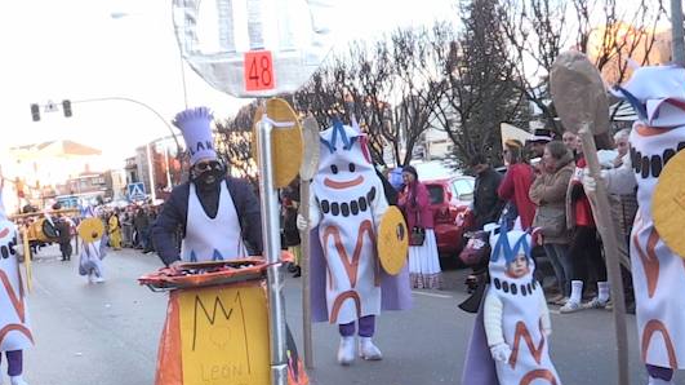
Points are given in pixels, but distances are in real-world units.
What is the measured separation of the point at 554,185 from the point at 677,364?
4674 mm

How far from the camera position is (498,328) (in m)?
4.90

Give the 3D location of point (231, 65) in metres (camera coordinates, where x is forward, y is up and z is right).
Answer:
(5.56, 0.76, -0.67)

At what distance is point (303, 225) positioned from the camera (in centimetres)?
617

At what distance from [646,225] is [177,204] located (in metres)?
2.92

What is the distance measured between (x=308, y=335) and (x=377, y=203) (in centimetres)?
132

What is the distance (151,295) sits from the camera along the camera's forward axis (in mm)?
14971

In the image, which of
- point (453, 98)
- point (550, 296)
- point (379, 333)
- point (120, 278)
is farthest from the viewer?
point (453, 98)

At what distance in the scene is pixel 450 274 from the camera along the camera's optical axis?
14213 mm

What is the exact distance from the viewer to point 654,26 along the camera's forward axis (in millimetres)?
19130

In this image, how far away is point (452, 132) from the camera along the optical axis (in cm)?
2995

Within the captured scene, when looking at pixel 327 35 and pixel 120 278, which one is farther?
pixel 120 278

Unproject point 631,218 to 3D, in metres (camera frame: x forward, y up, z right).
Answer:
(8.71, -0.25, 2.71)

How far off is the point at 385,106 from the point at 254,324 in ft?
85.9

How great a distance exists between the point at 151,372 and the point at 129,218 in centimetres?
3199

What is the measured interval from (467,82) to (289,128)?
71.0 feet

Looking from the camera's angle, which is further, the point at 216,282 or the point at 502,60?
the point at 502,60

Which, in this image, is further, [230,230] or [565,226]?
[565,226]

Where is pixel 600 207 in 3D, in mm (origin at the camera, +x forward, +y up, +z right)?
(5299, -87, 1471)

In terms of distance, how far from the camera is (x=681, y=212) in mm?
4751

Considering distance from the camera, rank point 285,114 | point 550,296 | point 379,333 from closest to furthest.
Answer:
point 285,114 → point 379,333 → point 550,296

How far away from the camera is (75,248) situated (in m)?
43.8

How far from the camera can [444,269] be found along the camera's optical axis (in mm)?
14965
